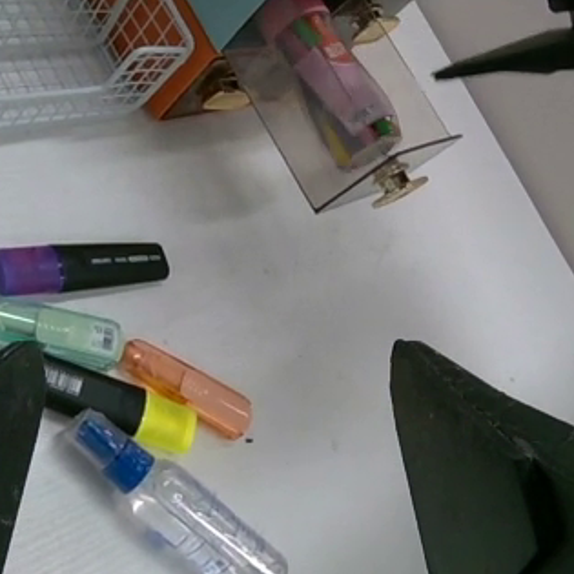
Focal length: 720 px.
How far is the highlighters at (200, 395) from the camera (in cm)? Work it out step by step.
Physical size ≈ 8.5 cm
Edge pixels: (124, 345), (248, 426)
Size in the image = √((248 − 124)² + (426 − 345)²) = 148 px
Depth = focal length × physical size / size in the image = 720 × 8.5 / 148 = 41.4 cm
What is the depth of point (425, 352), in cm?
13.1
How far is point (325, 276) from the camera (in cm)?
52.8
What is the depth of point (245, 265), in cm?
48.2
